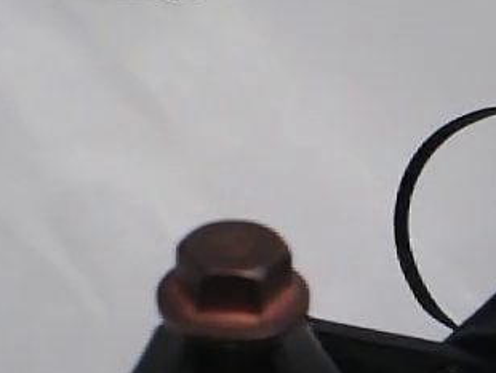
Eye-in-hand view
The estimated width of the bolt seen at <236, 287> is 18 millimeters.
